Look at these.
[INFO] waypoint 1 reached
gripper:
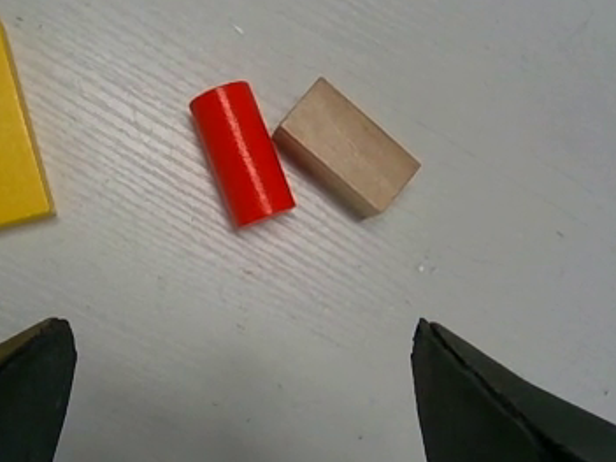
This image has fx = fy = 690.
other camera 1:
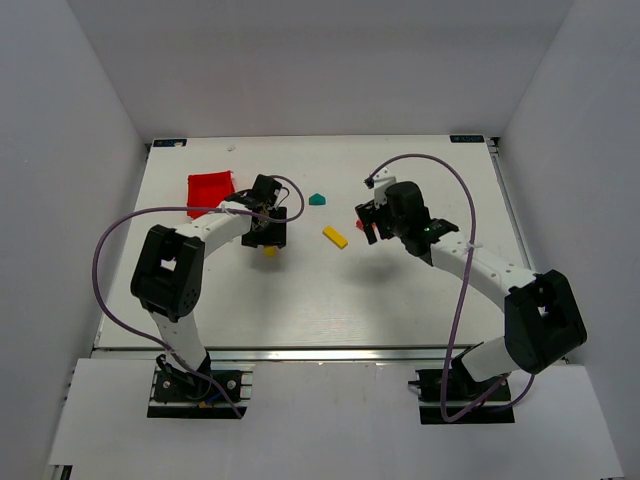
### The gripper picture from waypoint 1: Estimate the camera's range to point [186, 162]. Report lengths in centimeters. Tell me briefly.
Roughly 26.5 cm.

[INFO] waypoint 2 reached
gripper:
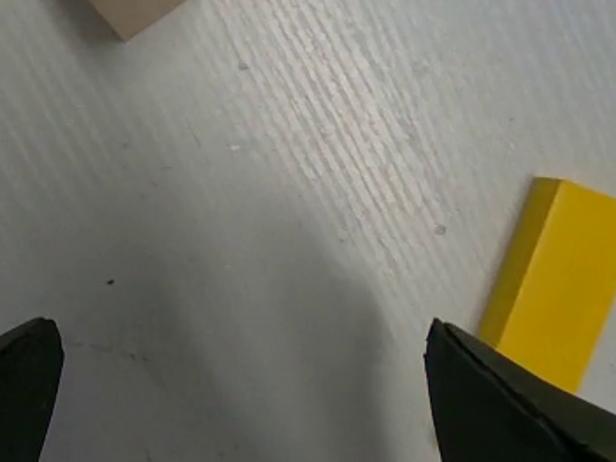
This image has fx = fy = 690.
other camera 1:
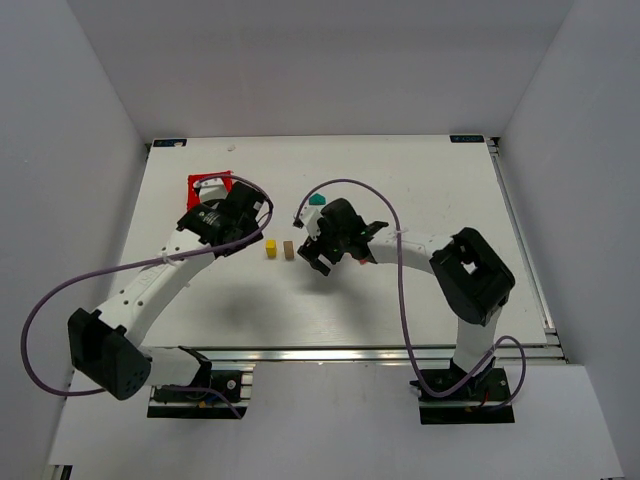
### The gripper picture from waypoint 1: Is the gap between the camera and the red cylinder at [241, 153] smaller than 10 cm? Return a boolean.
False

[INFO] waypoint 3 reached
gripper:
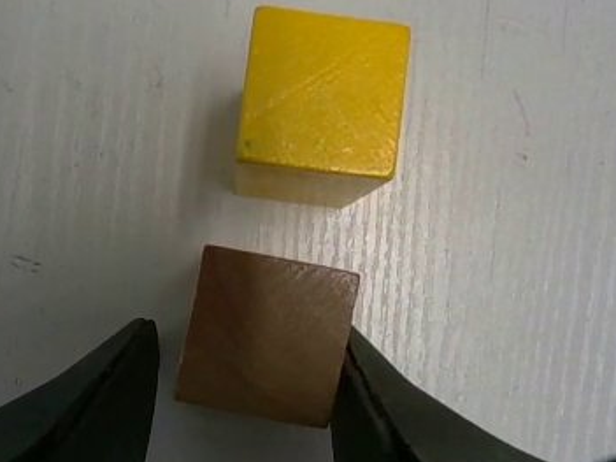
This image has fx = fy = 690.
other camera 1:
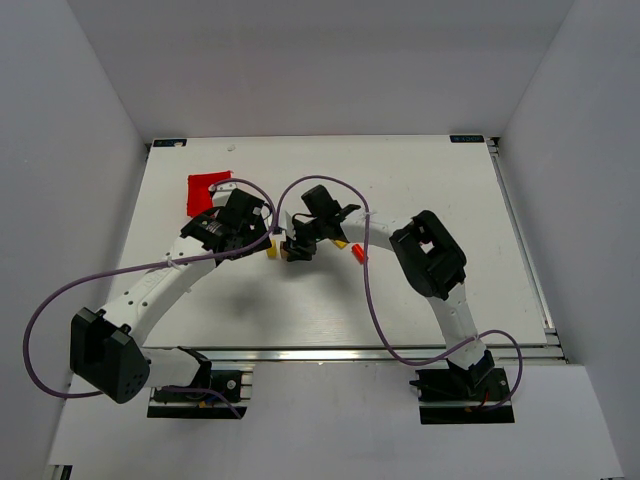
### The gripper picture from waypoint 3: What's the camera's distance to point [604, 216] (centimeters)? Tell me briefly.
Somewhere near 16.3 cm.

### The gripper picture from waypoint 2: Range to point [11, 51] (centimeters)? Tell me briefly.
The camera is 16.2 cm from point [11, 51].

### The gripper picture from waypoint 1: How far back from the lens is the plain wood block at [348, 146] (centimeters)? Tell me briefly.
25.3 cm or so.

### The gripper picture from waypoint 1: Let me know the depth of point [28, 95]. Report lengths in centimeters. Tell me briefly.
About 25.6 cm from the camera.

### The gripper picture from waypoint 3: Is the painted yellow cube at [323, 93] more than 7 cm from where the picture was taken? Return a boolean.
True

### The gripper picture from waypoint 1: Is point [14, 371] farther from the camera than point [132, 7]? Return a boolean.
False

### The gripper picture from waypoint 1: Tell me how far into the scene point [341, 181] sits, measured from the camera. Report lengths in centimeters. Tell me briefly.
Roughly 25.5 cm from the viewpoint.

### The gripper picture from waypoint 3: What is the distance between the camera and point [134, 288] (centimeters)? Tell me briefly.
Around 14.9 cm.

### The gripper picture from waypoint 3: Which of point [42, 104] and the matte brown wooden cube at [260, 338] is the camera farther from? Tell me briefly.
point [42, 104]

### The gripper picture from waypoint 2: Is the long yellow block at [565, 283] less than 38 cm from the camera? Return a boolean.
True

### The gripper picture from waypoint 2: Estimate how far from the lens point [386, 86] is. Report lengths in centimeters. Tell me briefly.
Somewhere near 17.4 cm.

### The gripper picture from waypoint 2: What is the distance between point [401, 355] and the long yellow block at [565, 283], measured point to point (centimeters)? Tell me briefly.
I'd say 4.5 cm.

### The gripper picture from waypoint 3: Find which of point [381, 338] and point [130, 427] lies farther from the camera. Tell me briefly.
Point [381, 338], by depth.

